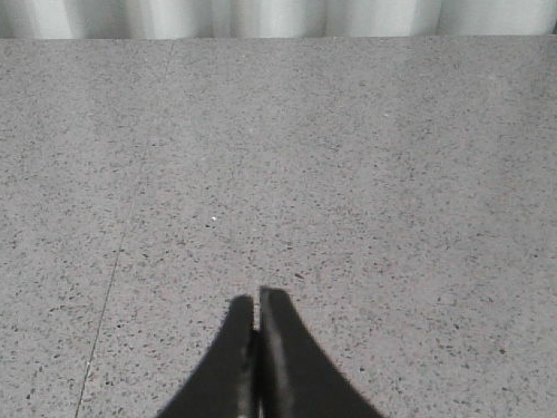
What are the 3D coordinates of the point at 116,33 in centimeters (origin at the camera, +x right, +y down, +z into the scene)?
(-19.5, -21.1, 64.6)

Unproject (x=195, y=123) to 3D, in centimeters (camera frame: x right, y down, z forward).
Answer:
(-7.6, -7.8, 49.5)

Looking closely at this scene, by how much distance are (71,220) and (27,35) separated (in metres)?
0.35

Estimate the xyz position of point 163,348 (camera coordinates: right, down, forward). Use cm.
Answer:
(-6.7, 8.1, 32.2)

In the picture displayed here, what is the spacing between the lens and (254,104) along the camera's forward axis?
522 mm

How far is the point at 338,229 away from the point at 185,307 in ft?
0.41

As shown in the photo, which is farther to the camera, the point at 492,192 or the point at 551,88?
the point at 551,88

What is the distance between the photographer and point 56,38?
62.0 centimetres

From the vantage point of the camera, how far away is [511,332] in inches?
13.35

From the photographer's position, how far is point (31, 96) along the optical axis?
522 mm

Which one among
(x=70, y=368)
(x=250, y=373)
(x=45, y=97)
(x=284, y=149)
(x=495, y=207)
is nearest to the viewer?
(x=250, y=373)

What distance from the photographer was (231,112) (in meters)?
0.51

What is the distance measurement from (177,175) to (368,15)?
345 millimetres

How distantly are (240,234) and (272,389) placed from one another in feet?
1.01

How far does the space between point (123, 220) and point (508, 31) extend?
20.43 inches

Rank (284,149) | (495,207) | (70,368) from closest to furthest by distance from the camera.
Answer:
1. (70,368)
2. (495,207)
3. (284,149)

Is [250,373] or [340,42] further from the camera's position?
[340,42]

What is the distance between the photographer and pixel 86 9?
0.60 meters

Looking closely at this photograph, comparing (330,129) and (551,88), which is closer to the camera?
(330,129)

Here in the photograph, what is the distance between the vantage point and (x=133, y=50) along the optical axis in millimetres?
597

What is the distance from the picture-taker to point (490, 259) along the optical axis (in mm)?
382

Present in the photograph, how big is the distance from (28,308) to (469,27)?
0.58m

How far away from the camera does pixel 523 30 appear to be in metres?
0.66
